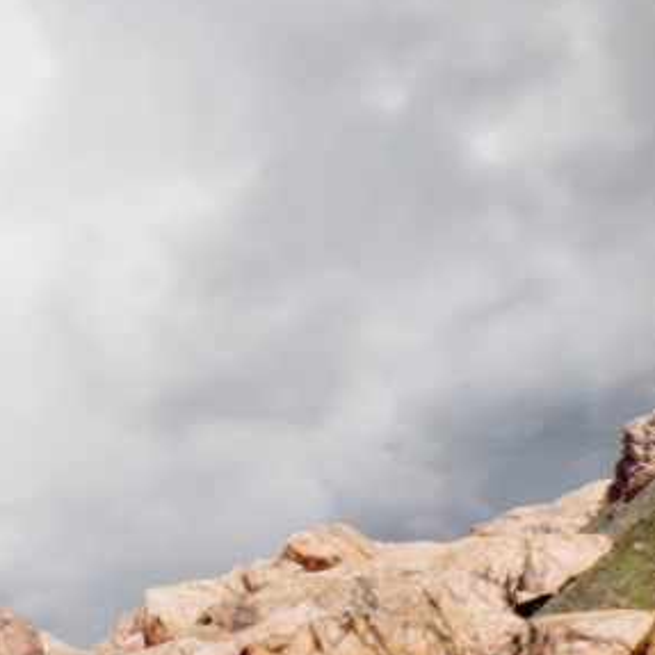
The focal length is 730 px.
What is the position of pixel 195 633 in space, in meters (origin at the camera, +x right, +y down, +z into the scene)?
(-14.33, 33.59, 73.24)

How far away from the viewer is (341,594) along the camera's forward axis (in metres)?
66.1

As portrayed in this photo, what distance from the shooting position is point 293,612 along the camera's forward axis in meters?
64.4

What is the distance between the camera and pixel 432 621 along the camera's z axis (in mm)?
65474

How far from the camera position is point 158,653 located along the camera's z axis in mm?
69043

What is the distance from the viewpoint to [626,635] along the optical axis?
41.7m

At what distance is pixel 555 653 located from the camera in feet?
140

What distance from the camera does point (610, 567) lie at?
72.0 m

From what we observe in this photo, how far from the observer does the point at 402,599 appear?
66.7 metres

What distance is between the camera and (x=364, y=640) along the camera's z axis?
6221 centimetres

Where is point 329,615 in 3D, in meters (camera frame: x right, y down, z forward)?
(-0.08, 26.83, 64.22)
